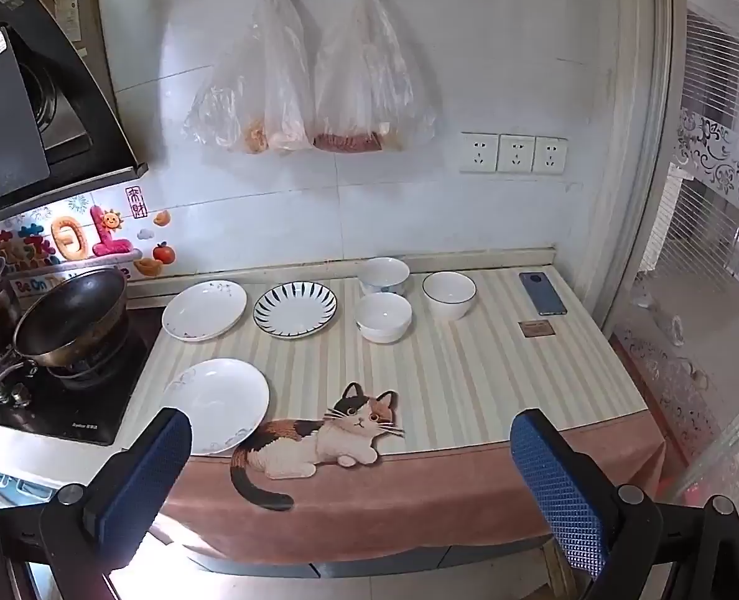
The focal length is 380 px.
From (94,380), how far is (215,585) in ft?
2.689

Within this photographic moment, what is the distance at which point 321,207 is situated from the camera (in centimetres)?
81.7

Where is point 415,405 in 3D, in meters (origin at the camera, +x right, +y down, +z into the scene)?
(0.079, 0.178, 0.631)

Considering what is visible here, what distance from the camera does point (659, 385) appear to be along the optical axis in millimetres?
791

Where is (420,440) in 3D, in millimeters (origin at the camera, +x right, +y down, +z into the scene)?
(82, 221, 576)

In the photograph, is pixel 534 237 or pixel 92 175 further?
pixel 534 237

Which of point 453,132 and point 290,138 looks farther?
point 453,132

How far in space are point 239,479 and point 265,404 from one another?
0.139 m

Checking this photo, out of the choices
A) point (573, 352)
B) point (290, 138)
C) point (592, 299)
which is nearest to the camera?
point (290, 138)

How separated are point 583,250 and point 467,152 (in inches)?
14.96

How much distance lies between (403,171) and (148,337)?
2.223 ft

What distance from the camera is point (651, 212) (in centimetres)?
66.3

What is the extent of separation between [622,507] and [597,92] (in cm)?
89.5

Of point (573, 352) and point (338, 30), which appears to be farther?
point (573, 352)

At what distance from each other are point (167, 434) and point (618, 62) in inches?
35.55

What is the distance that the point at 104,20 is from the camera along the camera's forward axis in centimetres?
47.5

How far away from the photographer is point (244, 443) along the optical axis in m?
0.573

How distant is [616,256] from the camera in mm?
761

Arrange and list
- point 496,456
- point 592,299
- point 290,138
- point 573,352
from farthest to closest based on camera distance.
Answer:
point 592,299 > point 573,352 > point 290,138 > point 496,456

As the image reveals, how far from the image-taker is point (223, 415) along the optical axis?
0.606 m

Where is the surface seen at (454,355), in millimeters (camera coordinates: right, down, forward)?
(161, 105, 713)

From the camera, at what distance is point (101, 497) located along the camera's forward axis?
0.206 feet

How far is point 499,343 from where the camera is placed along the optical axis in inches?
28.89
